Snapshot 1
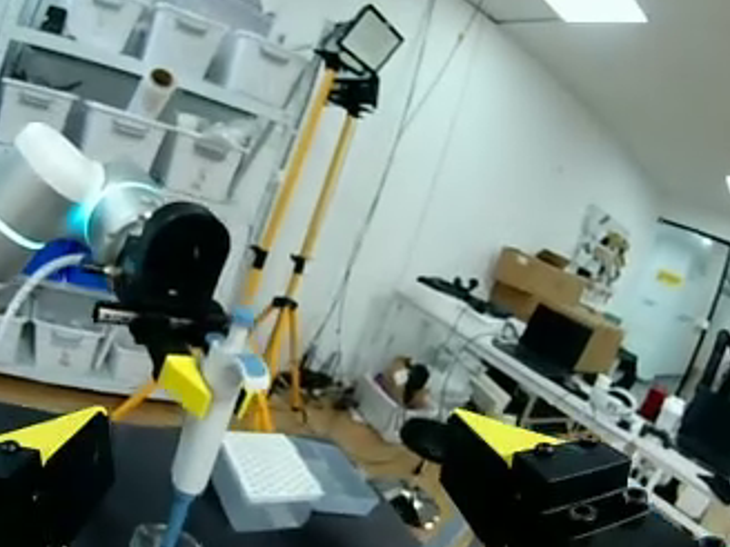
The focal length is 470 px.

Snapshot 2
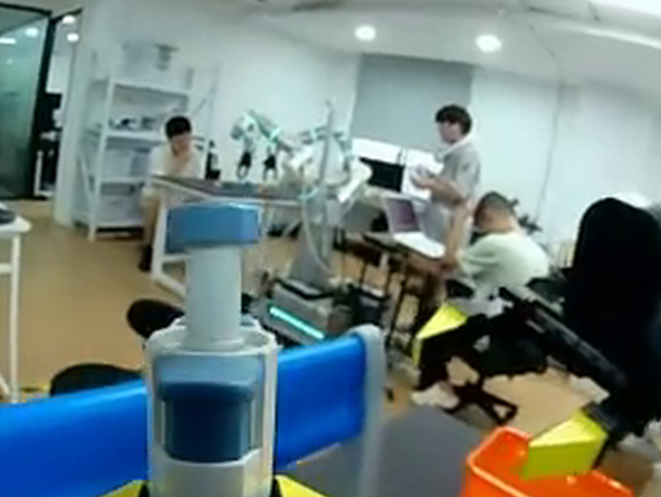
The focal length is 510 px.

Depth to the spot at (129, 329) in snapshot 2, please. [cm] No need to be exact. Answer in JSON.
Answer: {"answer_cm": 263}
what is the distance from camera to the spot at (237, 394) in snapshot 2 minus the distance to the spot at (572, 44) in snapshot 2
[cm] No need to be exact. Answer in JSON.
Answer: {"answer_cm": -367}
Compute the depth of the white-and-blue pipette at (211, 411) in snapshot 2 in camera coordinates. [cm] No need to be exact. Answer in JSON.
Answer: {"answer_cm": 8}
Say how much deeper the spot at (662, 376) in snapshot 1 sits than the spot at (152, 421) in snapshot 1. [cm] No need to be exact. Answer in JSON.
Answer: {"answer_cm": 310}
